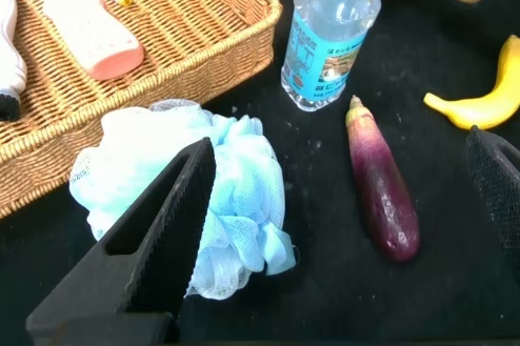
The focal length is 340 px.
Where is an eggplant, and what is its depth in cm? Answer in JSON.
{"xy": [393, 224], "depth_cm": 28.3}
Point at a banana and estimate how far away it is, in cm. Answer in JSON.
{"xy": [485, 110], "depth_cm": 37.0}
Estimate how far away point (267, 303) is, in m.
0.27
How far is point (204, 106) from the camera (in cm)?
33.5
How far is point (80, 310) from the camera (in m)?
0.06
